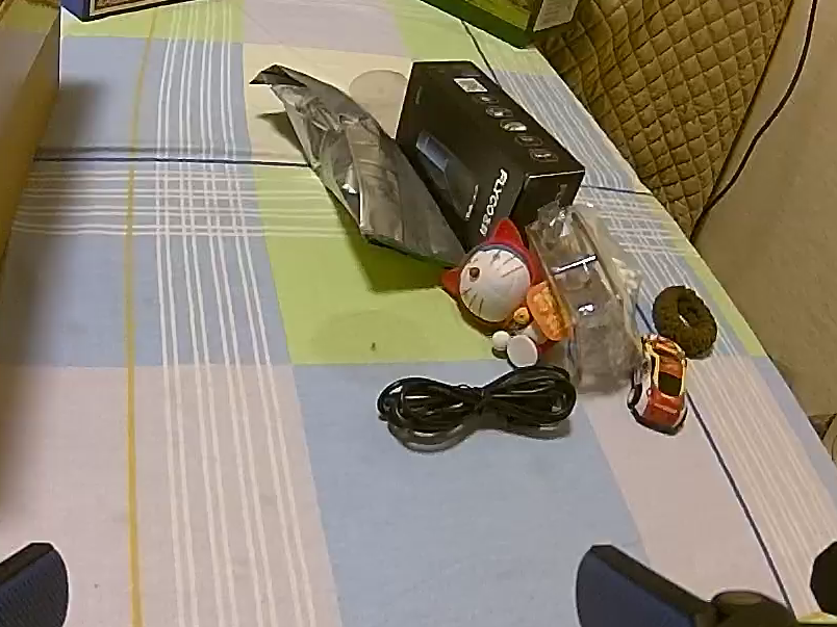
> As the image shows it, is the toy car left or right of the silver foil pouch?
right
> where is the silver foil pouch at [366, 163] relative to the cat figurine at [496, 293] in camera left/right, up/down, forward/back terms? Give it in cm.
left by 6.4cm, up by 7.3cm and forward by 2.7cm
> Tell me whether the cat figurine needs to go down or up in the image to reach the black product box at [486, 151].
up
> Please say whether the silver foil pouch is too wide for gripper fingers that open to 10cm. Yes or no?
no
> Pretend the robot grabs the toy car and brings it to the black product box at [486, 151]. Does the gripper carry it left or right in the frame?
left
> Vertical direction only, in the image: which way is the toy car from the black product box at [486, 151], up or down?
down
